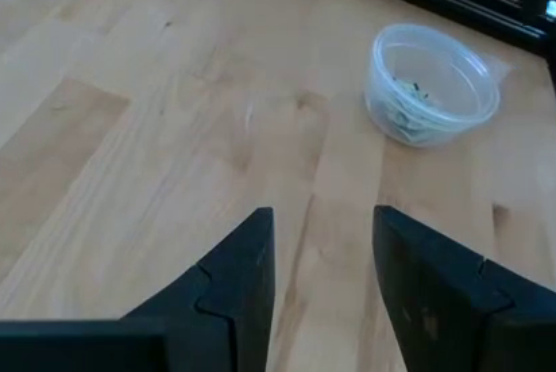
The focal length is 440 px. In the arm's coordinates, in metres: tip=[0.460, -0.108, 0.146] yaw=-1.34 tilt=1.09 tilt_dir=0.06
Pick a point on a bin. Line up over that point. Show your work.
Bin: pixel (490, 85)
Where the gripper would land: (209, 368)
Error right in the picture ≈ 0.186 m
Error up in the picture ≈ 0.196 m
Picture right, in the arm's axes = (cos(yaw), sin(yaw)) = (cos(-1.34), sin(-1.34)) = (0.229, -0.973)
Picture up, in the arm's axes = (-sin(yaw), cos(yaw)) = (0.973, 0.229)
Move = error right * picture right + error up * picture up = 0.186 * (0.229, -0.973) + 0.196 * (0.973, 0.229) = (0.233, -0.136) m
Target = tip + move = (0.460, -0.108) + (0.233, -0.136) = (0.693, -0.244) m
Length of the move = sqrt(0.233^2 + (-0.136)^2) = 0.270 m
Lined up already (within 0.02 m)? 0.270 >= 0.02, so no
